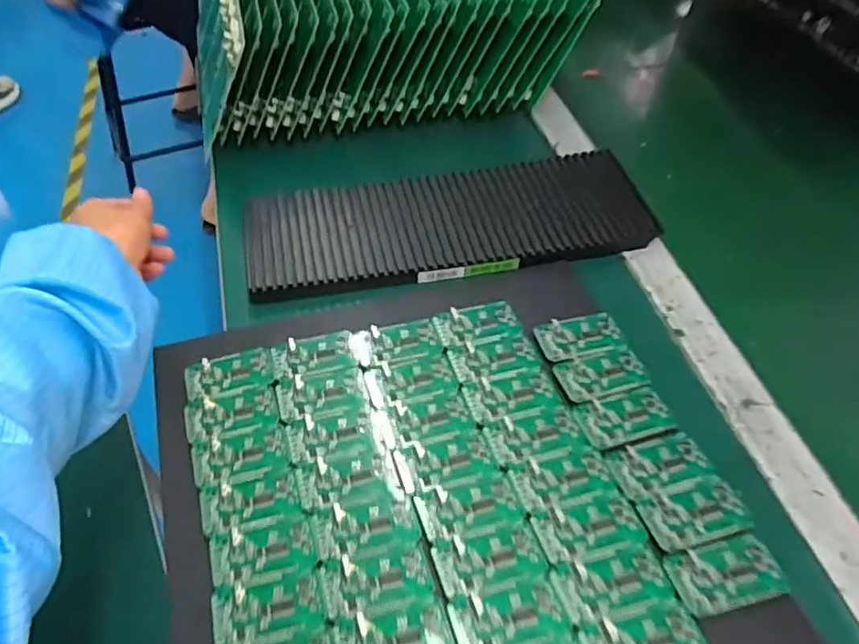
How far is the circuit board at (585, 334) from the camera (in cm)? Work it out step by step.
Endpoints: (539, 347), (619, 328)
True span ≈ 7.3 cm
Span in pixels = √((619 - 539)² + (347 - 328)²) = 82 px
Focal length ≈ 620 px
Depth = focal length × true span / span in pixels = 620 × 7.3 / 82 = 55.2 cm
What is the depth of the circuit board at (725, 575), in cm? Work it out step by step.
Endpoints: (677, 592), (776, 562)
True span ≈ 7.0 cm
Span in pixels = √((776 - 677)² + (592 - 562)²) = 103 px
Depth = focal length × true span / span in pixels = 620 × 7.0 / 103 = 42.1 cm
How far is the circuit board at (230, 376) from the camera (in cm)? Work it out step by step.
Endpoints: (185, 383), (273, 367)
True span ≈ 7.8 cm
Span in pixels = √((273 - 185)² + (383 - 367)²) = 89 px
Depth = focal length × true span / span in pixels = 620 × 7.8 / 89 = 54.3 cm
